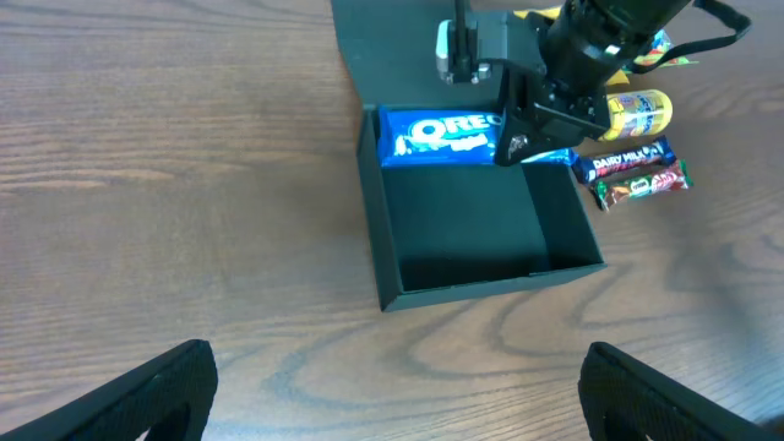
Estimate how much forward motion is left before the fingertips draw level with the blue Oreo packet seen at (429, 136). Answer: 29.3 cm
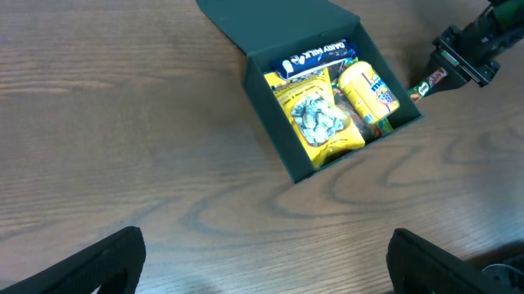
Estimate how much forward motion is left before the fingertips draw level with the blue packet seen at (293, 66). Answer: 34.4 cm
